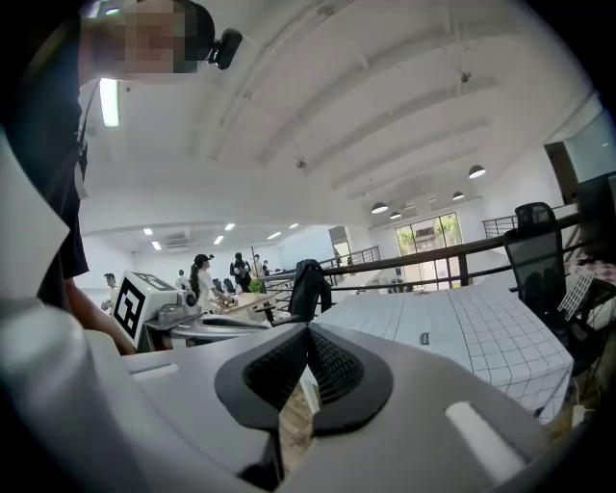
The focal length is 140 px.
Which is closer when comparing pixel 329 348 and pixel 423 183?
pixel 329 348

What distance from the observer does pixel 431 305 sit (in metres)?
0.719

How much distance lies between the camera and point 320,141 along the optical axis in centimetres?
256.3

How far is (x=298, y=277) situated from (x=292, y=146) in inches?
100.41

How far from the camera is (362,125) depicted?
2278 mm

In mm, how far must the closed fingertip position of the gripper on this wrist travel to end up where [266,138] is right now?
2959

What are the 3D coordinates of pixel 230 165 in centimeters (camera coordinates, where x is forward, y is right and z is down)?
(241.9, -151.9, -165.2)

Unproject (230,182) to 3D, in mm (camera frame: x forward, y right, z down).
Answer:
(2511, -1522, -1314)

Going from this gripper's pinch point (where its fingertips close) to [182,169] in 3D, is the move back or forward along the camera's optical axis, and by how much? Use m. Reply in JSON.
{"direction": "forward", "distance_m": 1.758}

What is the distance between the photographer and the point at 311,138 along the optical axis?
2.435 metres

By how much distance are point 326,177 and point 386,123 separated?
210.7 centimetres

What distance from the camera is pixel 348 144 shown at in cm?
268.8

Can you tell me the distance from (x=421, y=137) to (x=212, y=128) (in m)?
4.308

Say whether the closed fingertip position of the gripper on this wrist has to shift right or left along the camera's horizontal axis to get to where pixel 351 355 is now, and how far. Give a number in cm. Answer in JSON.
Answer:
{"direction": "right", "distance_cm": 2.8}

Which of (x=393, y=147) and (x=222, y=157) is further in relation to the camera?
(x=393, y=147)

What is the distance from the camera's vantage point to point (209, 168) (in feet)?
7.220

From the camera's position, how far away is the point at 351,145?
8.967 feet

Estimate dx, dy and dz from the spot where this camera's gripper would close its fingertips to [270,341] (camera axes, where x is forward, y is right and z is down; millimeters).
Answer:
(-35, -14, -2)

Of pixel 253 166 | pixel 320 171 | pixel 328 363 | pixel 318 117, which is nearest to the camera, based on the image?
pixel 328 363

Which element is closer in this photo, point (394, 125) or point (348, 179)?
point (394, 125)

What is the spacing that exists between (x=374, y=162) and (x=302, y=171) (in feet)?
6.496

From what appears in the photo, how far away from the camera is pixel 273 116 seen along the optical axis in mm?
1768

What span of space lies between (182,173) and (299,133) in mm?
2217

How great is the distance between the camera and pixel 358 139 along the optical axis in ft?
8.360

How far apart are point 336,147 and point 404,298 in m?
3.207

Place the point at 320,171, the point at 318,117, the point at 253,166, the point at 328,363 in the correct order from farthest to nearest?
the point at 320,171, the point at 253,166, the point at 318,117, the point at 328,363

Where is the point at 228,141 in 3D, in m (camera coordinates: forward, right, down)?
(1.856, -1.284, -1.752)
